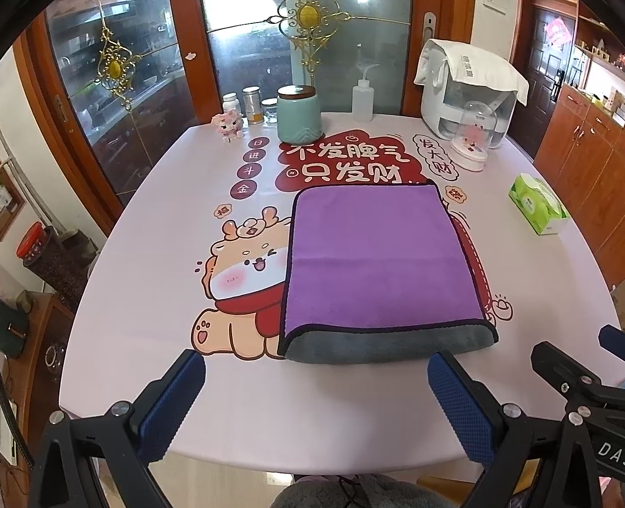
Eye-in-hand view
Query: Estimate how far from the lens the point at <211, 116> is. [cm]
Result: 77.2 centimetres.
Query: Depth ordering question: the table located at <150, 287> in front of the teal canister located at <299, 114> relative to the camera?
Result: Yep.
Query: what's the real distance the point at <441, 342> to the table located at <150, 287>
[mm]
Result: 448 millimetres.
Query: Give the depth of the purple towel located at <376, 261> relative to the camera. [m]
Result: 0.392 metres.
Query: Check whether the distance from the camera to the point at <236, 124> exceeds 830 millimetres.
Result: Nope.
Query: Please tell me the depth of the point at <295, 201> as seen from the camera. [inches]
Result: 19.0 inches.
